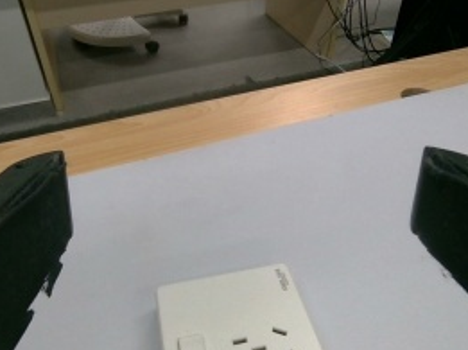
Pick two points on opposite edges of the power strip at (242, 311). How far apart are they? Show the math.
Physical size ≈ 8.5 cm
Edges: (160, 311), (305, 311)
Size in the image = 305 - 160 = 145 px
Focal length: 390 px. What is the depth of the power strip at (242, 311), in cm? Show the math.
Distance = focal length · physical size / size in the image = 390 · 8.5 / 145 = 22.9 cm
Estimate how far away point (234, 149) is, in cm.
37.3
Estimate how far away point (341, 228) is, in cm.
30.2
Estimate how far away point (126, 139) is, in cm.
41.8
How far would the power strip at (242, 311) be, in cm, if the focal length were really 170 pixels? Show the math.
Distance = focal length · physical size / size in the image = 170 · 8.5 / 145 = 10.0 cm
